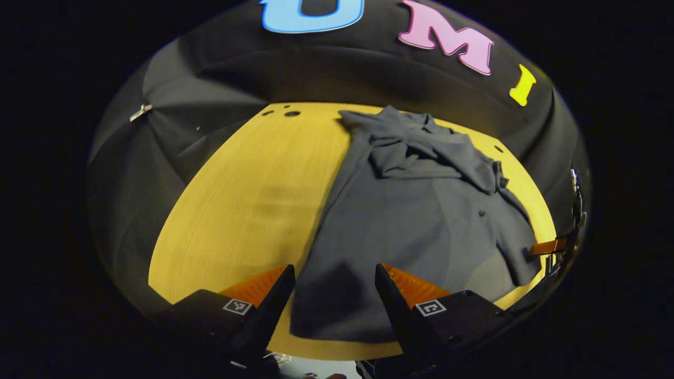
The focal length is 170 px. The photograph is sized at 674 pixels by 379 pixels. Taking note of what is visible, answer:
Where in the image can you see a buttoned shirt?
(421,221)

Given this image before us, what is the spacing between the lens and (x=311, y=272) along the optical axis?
172 millimetres

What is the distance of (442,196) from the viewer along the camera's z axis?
10.08 inches

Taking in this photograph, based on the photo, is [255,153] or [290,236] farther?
[255,153]

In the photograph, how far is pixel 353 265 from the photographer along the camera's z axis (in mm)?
181

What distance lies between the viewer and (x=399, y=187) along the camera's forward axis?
26.9 cm

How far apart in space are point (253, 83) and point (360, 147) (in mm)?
509

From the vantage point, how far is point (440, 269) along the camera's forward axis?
0.170 m

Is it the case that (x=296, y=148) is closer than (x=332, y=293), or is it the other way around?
(x=332, y=293)

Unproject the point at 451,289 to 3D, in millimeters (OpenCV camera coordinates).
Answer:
(149, 143, 147)

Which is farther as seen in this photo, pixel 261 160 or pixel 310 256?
pixel 261 160

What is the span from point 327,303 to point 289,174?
23.6 centimetres

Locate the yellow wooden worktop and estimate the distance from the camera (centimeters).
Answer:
(247,200), 24.3 centimeters

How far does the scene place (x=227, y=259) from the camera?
0.174m

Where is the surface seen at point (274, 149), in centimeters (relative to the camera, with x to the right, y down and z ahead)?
(-13.7, -11.1, 34.2)

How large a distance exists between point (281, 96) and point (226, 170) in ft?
1.404

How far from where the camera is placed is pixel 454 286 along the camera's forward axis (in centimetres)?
14.9

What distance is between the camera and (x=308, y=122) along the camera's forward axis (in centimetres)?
43.6

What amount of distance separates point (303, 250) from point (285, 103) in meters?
0.628
